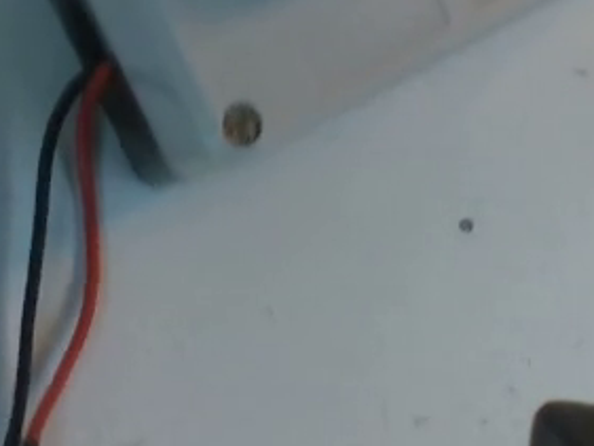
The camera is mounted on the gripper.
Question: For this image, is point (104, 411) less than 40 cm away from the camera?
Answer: Yep.

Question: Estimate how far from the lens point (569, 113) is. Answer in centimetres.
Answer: It's 31.1 cm away.

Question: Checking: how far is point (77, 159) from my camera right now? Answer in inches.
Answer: Roughly 10.8 in from the viewpoint.

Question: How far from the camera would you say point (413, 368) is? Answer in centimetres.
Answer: Point (413, 368) sits about 29.7 cm away.

